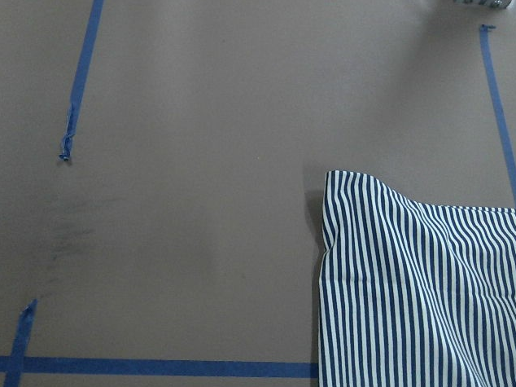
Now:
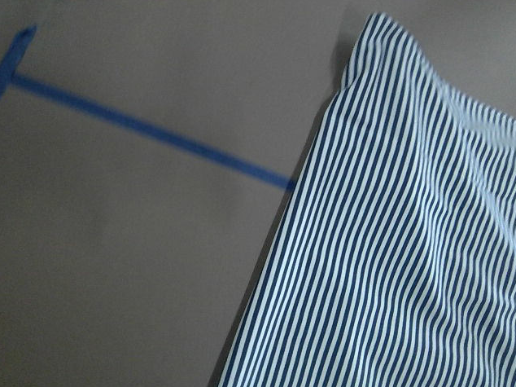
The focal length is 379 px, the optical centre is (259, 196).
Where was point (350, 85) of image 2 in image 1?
[332, 244]
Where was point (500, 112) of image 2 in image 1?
[480, 207]
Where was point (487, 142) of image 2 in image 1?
[481, 246]
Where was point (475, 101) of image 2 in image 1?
[453, 206]
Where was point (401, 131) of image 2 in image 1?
[397, 273]
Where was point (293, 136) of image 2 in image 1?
[298, 319]
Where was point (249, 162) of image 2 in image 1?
[265, 364]
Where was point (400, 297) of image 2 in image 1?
out of view
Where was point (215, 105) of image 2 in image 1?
[215, 319]
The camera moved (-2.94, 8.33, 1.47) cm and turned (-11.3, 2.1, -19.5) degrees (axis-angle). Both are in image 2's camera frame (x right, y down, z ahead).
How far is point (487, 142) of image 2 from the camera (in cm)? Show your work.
Same point in image 1: (481, 246)
Lens distortion: small
With the camera's turn undone = (481, 246) rotated by (11.3, -2.1, 19.5) degrees = (442, 238)
Parallax in y = 238 - 142 = 96 px
Pixels from centre = 238 - 196 = 42 px
Depth = (focal length * move down - pixels from centre * move ahead) / parallax = (379 * 8.33 - 42 * 1.47) / 96 = (3157.07 - 61.74) / 96 = 3095.33 / 96 = 32.2 cm
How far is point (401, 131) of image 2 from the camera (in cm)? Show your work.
Same point in image 1: (397, 273)
Lens distortion: small
With the camera's turn undone = (397, 273) rotated by (11.3, -2.1, 19.5) degrees = (358, 236)
Parallax in y = 236 - 131 = 105 px
Pixels from centre = 236 - 196 = 40 px
Depth = (focal length * move down - pixels from centre * move ahead) / parallax = (379 * 8.33 - 40 * 1.47) / 105 = (3157.07 - 58.8) / 105 = 3098.27 / 105 = 29.5 cm
